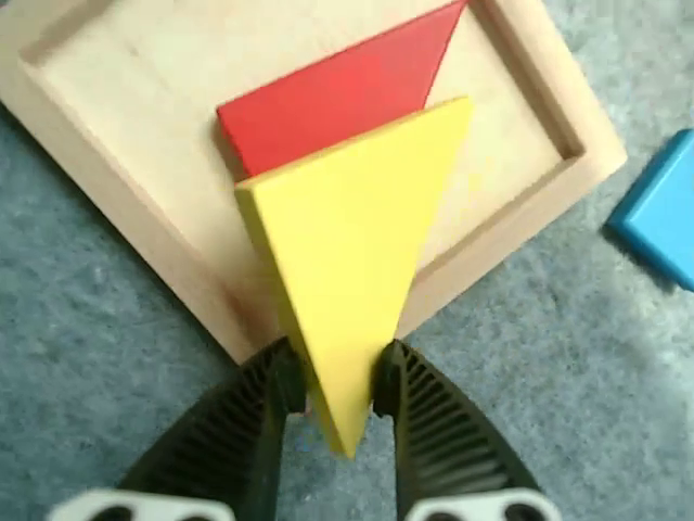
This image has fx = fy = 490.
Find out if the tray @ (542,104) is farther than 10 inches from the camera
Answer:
No.
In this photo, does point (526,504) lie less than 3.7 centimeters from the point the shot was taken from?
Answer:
No.
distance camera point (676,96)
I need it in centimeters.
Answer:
14.9 centimeters.
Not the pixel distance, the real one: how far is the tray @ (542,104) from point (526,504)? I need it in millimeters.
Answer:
106 millimeters.
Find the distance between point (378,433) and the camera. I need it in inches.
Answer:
5.9 inches.
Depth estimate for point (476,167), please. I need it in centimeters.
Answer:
13.9 centimeters.
